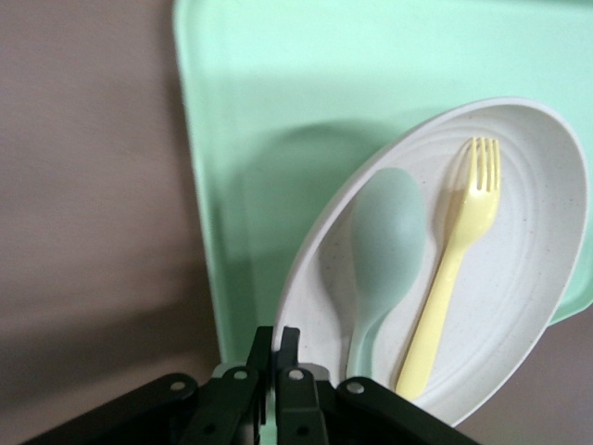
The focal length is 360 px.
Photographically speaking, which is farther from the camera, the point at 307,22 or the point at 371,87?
the point at 371,87

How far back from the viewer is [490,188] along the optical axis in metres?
0.165

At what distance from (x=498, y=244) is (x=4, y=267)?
23.7 cm

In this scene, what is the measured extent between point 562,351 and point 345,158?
357 mm

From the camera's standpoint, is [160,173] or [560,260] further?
[560,260]

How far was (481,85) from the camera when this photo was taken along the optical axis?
0.237m

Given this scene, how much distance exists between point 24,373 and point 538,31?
0.365m

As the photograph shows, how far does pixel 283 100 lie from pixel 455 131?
81 mm

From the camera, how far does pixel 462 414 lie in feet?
0.675

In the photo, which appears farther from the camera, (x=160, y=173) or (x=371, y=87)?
(x=371, y=87)

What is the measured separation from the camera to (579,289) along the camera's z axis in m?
0.351

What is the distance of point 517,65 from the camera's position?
247 mm

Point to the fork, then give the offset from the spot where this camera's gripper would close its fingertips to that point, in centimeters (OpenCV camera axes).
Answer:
[454, 269], offset (8.9, -4.0, 1.8)

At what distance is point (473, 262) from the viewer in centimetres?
19.5

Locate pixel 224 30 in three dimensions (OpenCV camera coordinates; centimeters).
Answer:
(-3.3, -8.6, 15.6)

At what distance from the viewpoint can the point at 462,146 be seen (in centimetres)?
16.1

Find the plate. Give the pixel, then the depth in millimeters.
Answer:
(528, 306), 211 millimeters

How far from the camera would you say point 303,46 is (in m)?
0.172

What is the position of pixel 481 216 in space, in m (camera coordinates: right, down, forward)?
(0.086, -0.005, 0.169)

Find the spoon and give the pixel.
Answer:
[384,246]
